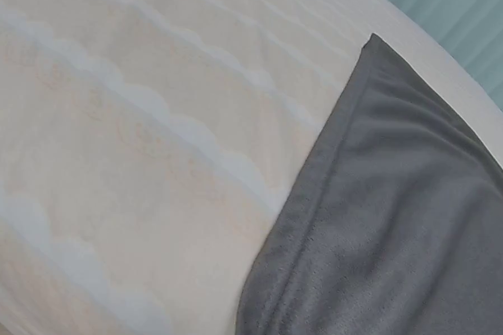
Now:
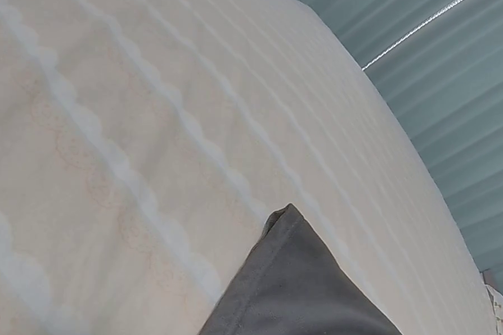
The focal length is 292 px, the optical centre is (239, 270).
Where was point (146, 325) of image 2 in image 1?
[304, 87]
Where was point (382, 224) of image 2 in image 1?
[433, 85]
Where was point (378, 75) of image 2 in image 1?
out of view
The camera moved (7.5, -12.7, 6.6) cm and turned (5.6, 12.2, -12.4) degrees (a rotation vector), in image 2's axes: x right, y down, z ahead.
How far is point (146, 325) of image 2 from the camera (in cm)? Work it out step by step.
Same point in image 1: (304, 87)
Lens distortion: too large to triangulate
Depth by eye ≈ 13.5 cm
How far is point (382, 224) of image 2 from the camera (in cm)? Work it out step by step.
Same point in image 1: (433, 85)
Lens distortion: too large to triangulate
Depth by eye ≈ 38.7 cm
